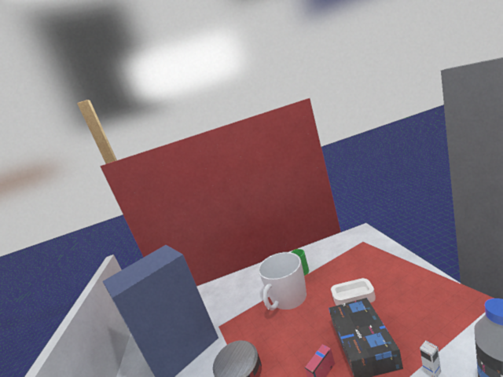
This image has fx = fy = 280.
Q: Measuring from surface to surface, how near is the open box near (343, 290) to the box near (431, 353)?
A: 0.152 m.
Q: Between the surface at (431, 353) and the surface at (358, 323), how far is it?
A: 0.115 m.
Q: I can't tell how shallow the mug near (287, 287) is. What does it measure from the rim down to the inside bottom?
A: 0.085 m.
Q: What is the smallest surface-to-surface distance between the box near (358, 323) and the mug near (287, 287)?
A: 0.085 m.
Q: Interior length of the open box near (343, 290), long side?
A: 0.066 m.
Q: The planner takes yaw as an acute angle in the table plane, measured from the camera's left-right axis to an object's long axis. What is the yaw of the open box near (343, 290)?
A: 1 degree.
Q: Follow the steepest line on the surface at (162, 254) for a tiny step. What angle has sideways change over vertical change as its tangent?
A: 90 degrees.
